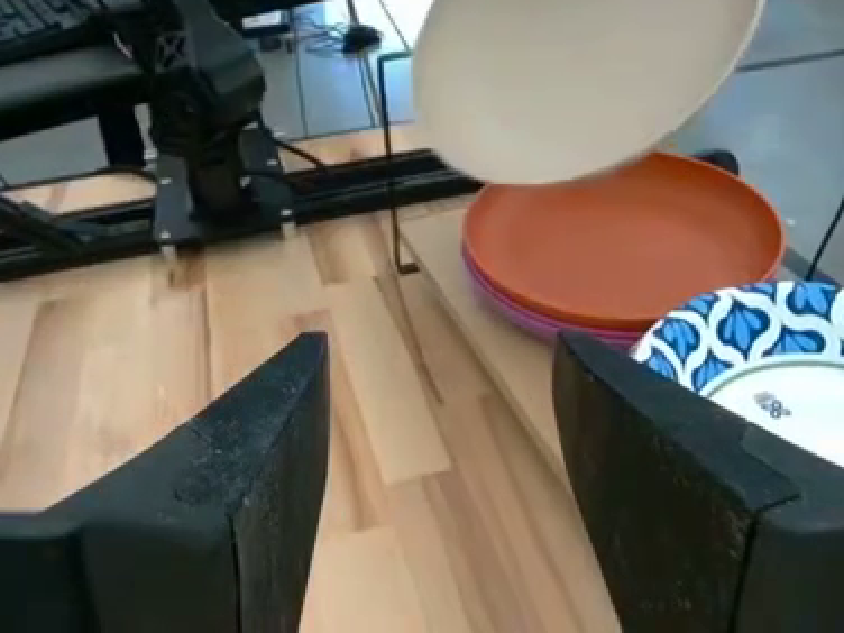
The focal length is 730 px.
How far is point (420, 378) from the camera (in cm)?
49.8
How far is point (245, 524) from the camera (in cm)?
6.3
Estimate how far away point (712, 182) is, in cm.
49.7
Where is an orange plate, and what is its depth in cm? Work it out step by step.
Position in the image: (634, 243)
Edges: (477, 281), (780, 220)
Span in the image = sqrt((780 - 477)^2 + (281 - 220)^2) = 309 px
True span: about 19.1 cm
Depth = focal length * true span / span in the image = 730 * 19.1 / 309 = 45.1 cm
